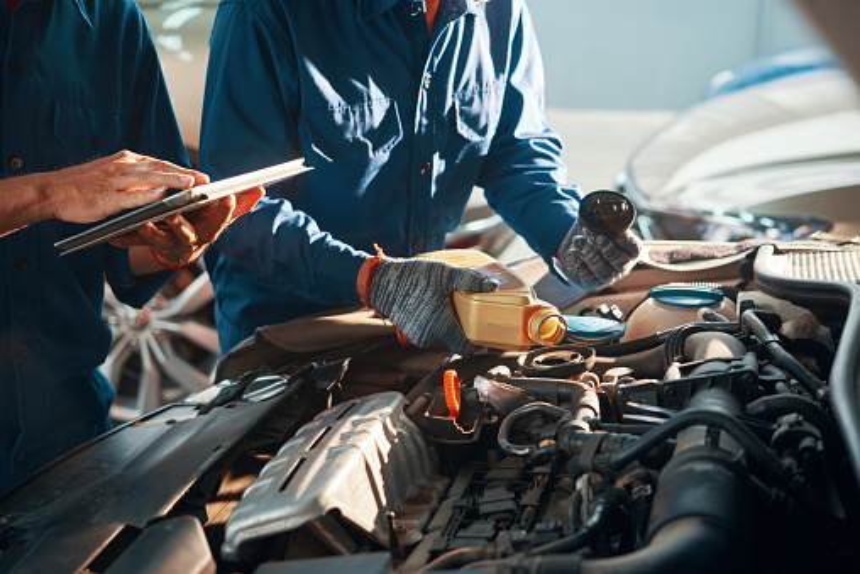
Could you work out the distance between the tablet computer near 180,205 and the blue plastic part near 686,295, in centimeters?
62.4 cm
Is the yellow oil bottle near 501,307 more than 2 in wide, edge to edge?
Yes
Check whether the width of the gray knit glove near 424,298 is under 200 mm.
Yes
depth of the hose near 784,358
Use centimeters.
144.3 cm
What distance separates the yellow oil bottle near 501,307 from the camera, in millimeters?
1564 mm
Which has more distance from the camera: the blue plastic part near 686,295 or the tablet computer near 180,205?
The blue plastic part
